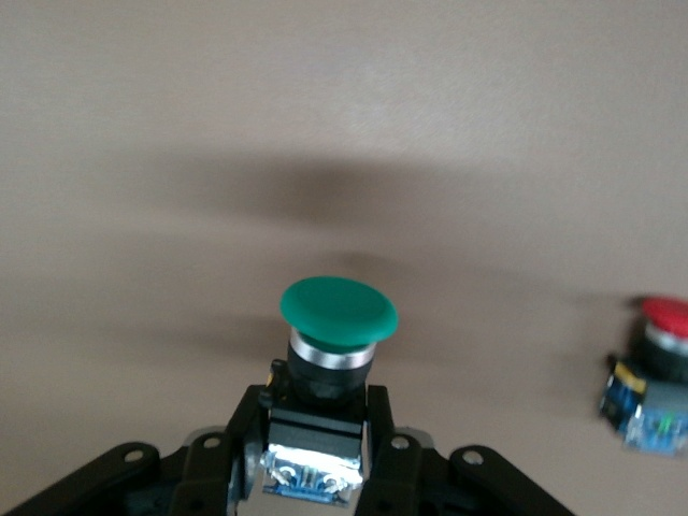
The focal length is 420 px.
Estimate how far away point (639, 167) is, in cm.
21.2
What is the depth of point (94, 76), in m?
0.213
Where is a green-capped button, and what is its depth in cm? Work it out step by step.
Pixel: (340, 312)
Edges: (283, 314), (396, 314)
Size in pixels = 396 - 283 = 113 px
True size ≈ 3.6 cm
Depth = focal length × true size / size in pixels = 420 × 3.6 / 113 = 13.4 cm
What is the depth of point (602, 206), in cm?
21.8
